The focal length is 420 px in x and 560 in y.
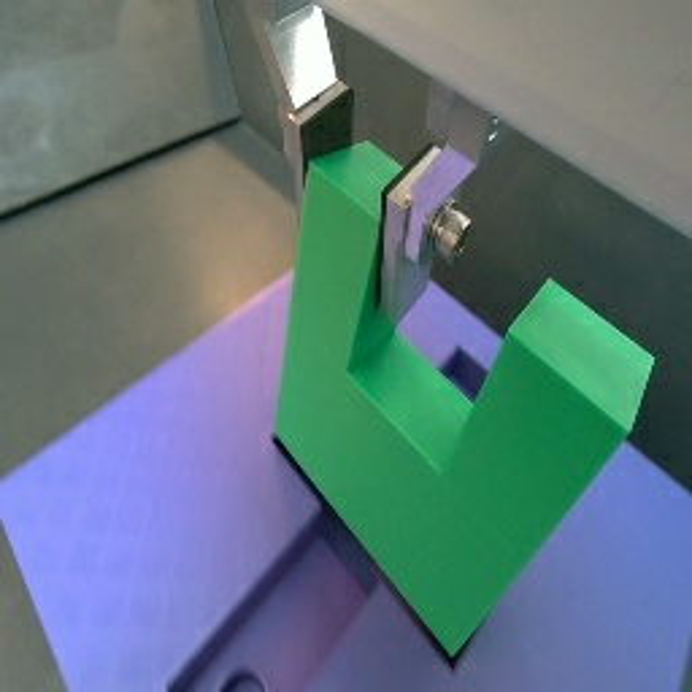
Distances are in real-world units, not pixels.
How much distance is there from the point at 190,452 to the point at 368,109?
0.269 metres

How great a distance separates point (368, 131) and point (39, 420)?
29.2cm

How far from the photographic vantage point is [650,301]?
0.831 ft

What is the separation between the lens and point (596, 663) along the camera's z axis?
15.7 cm

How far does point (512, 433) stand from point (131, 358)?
0.254 meters

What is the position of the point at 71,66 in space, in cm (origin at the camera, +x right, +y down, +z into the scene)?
(-23.9, -18.8, 37.5)

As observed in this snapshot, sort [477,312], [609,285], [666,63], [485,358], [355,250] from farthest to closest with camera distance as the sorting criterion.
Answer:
[477,312]
[609,285]
[485,358]
[355,250]
[666,63]

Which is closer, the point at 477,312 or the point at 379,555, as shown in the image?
the point at 379,555

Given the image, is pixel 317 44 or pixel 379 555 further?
pixel 379 555

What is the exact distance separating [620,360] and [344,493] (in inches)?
3.98

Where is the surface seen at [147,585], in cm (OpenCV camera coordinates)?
(-7.2, 6.8, 15.8)

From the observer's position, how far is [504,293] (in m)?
0.315

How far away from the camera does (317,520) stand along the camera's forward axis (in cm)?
18.4

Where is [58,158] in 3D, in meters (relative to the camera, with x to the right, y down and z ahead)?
(-0.245, -0.123, 0.365)

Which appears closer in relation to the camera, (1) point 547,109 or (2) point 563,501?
(1) point 547,109

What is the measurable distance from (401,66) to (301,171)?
240mm

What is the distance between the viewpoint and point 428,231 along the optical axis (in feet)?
0.363

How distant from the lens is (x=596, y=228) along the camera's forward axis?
265 millimetres

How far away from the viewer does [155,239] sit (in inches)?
13.73

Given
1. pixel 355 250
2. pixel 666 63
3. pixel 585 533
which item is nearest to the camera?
pixel 666 63

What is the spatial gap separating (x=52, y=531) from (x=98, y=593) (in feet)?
0.097

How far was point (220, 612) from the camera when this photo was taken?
156mm

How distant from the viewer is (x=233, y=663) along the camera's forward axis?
0.540ft
